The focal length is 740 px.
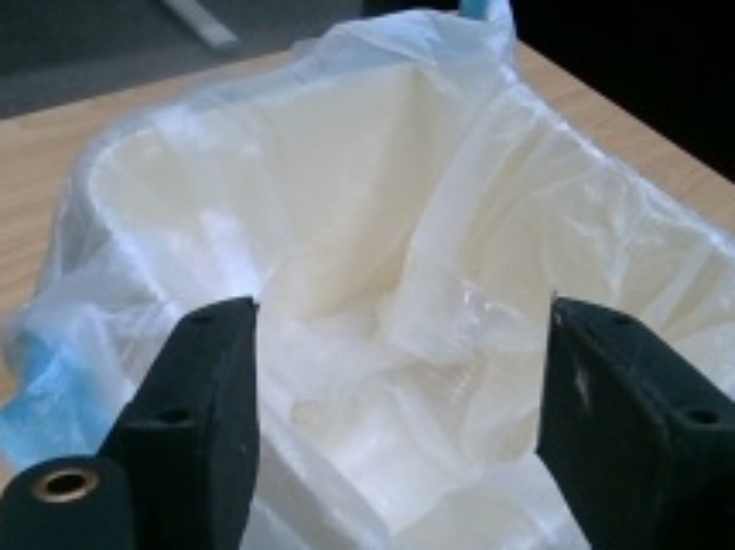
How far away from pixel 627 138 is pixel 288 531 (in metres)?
0.481

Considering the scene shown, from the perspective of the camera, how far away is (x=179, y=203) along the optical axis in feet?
0.755

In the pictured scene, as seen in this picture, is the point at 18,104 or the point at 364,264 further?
the point at 18,104

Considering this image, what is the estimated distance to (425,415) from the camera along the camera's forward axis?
1.026ft

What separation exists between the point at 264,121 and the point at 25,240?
19.4cm

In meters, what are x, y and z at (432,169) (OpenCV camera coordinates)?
(0.024, -0.040, 0.285)

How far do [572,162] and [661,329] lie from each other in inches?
2.46

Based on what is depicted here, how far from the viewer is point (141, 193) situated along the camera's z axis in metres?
0.216

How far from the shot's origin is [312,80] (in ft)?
0.806

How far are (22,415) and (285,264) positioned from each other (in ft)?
0.460

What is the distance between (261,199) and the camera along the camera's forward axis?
24.7 centimetres

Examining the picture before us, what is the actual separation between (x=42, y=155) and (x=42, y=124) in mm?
30

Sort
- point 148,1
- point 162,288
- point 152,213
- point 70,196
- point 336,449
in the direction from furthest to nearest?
point 148,1
point 336,449
point 152,213
point 70,196
point 162,288

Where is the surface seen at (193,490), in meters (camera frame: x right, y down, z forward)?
(-0.017, 0.021, 0.071)

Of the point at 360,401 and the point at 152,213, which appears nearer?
the point at 152,213

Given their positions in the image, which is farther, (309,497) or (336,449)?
(336,449)

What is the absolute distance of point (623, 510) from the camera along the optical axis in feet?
0.267

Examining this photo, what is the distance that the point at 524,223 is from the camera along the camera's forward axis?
0.892ft

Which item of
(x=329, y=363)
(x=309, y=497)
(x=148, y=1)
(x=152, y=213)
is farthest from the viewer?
(x=148, y=1)

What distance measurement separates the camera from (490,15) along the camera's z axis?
26.1 cm

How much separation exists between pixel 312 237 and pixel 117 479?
227 mm

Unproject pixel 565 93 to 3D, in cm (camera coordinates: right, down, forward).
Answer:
(15.0, -13.7, 58.2)

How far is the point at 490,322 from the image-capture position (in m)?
0.303
